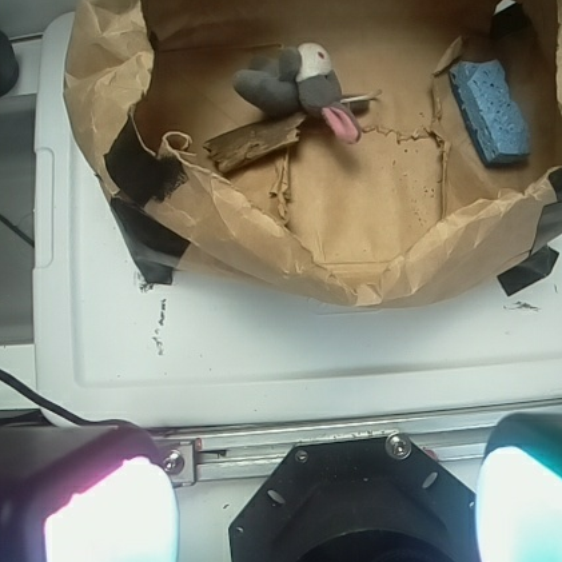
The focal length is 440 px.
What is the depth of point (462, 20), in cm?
28.1
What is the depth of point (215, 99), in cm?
28.7
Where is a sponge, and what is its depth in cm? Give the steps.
Location: (494, 120)
Edge pixels: (470, 63), (512, 163)
Size in the image = sqrt((512 - 470)**2 + (163 - 63)**2) = 108 px
Real size ~ 6.6 cm
Distance = focal length * real size / size in the image = 440 * 6.6 / 108 = 26.9 cm
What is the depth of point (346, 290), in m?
0.169
